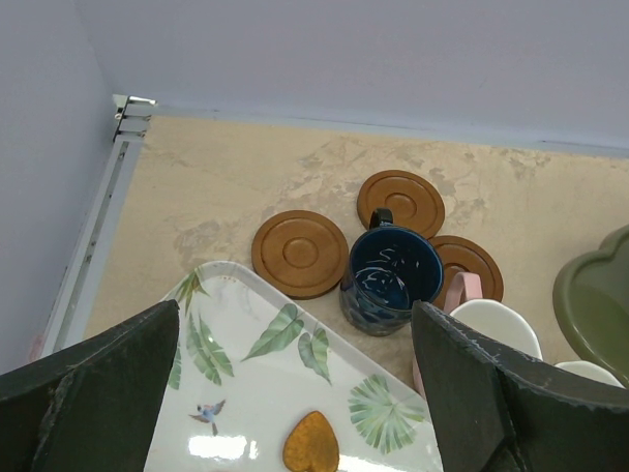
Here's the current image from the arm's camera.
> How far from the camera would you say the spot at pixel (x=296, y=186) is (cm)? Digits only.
51.1
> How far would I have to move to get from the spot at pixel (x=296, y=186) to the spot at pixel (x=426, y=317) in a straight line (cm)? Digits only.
39.5
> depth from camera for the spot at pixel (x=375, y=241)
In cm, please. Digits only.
39.6
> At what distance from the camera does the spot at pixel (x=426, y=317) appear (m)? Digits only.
0.130
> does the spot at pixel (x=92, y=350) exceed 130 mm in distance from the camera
nope
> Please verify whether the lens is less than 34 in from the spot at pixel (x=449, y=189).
yep
